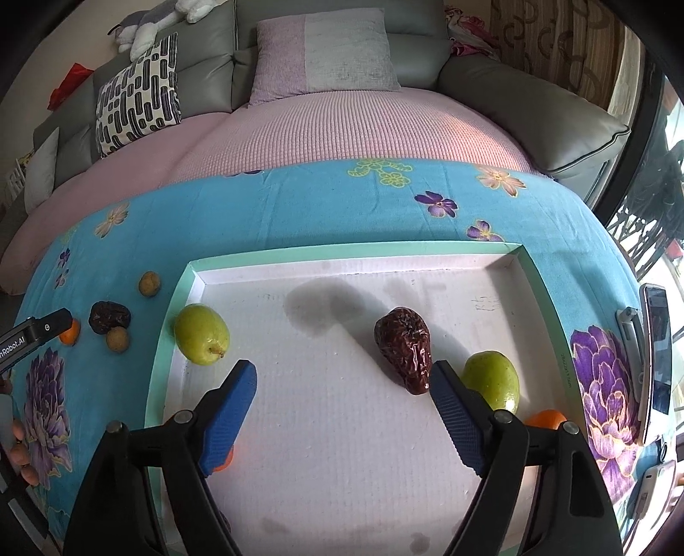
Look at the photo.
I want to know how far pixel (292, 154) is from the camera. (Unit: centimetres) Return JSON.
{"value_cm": 35.3}

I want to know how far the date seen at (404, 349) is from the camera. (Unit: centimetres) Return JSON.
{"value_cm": 14.5}

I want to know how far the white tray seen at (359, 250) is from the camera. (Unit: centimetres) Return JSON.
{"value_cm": 19.2}

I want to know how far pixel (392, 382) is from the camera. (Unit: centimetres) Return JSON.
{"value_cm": 16.0}

